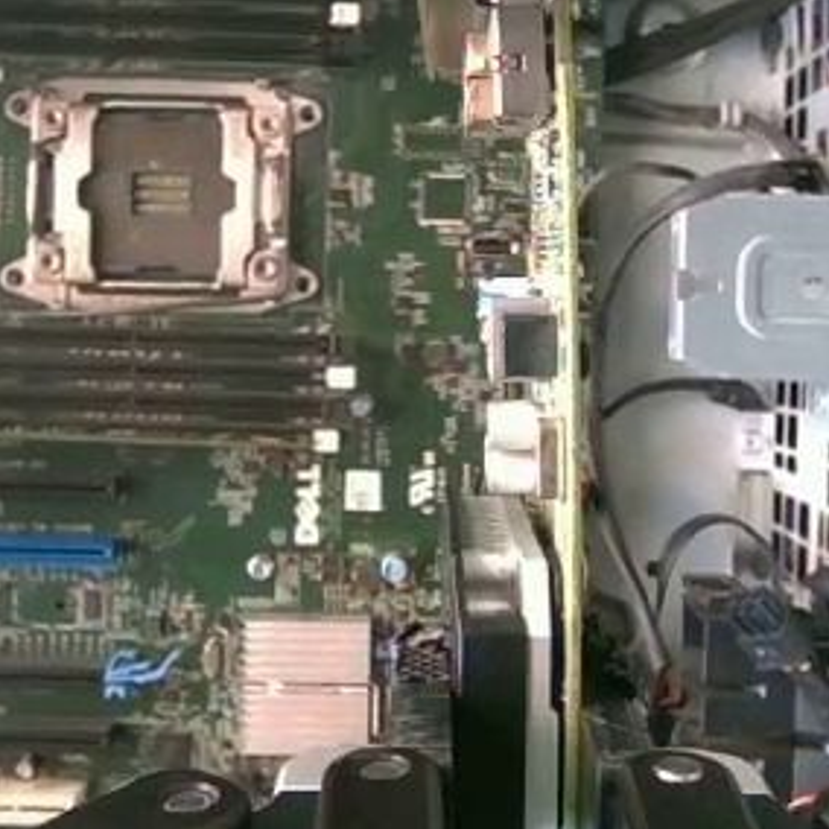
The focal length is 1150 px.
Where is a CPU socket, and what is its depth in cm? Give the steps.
Pixel: (159, 179)
Edges: (30, 192), (287, 200)
Size in pixels = sqrt((287 - 30)**2 + (200 - 192)**2) = 257 px
Real size ~ 8.2 cm
Depth = focal length * real size / size in pixels = 1150 * 8.2 / 257 = 36.7 cm
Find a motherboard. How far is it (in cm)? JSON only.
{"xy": [141, 296], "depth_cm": 37.2}
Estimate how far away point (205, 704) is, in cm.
37.6
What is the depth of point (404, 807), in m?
0.098
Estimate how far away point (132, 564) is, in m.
0.375
